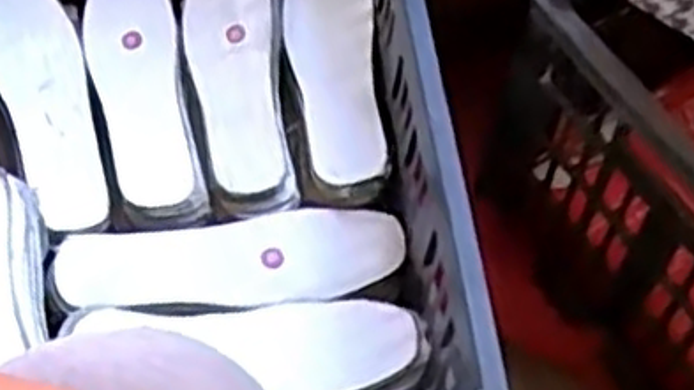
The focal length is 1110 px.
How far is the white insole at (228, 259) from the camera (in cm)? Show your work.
Opposite edges: (51, 282), (407, 244)
Real span ~ 24.4 cm
Apparent span = sqrt((407 - 51)**2 + (282 - 244)**2) = 358 px
Depth = focal length * real span / apparent span = 1110 * 24.4 / 358 = 75.7 cm
